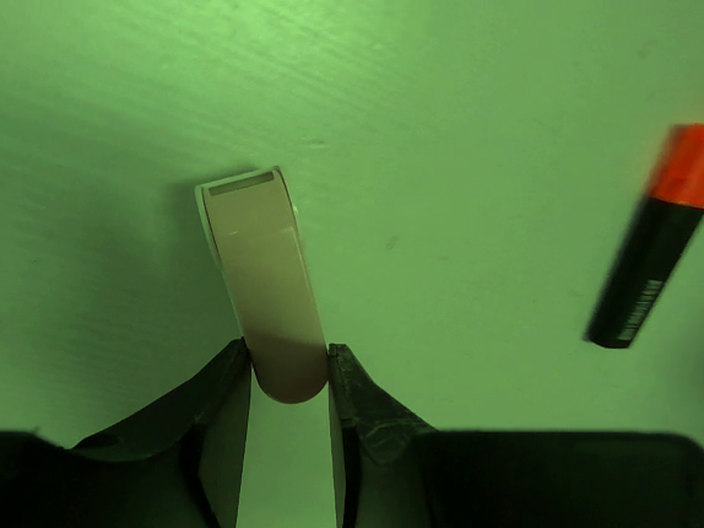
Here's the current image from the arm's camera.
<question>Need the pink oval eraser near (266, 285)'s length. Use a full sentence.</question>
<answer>The overall length of the pink oval eraser near (266, 285) works out to 6.9 cm.</answer>
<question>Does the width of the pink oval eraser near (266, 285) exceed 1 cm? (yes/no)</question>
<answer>yes</answer>
